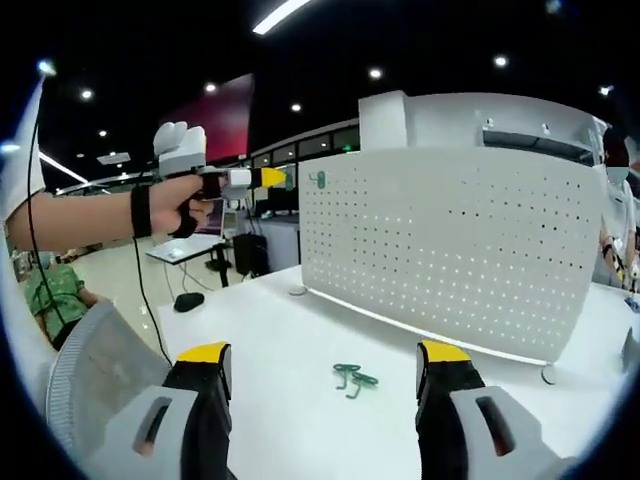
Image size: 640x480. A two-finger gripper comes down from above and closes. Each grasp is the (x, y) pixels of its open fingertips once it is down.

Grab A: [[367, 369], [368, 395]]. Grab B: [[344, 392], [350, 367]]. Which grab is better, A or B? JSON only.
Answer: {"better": "A", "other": "blocked"}

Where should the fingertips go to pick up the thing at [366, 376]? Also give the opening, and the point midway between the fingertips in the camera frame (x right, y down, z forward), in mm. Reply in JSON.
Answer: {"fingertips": [[357, 392], [373, 371]], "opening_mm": 52, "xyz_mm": [66, 208, 275]}

